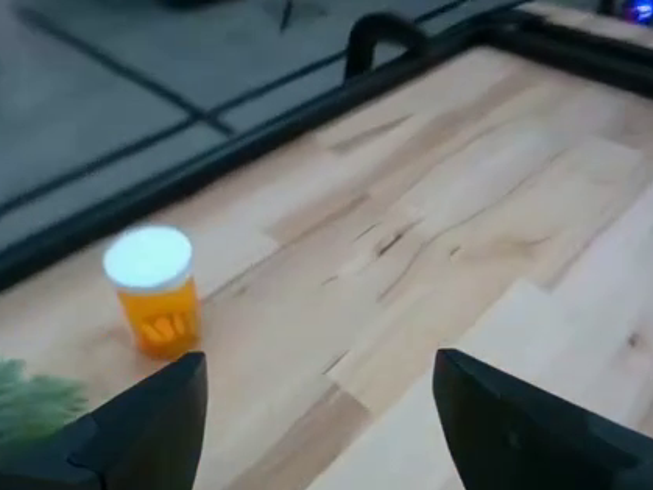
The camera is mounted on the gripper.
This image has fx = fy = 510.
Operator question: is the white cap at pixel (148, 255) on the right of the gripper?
No.

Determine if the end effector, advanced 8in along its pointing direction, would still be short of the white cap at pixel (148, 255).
No.

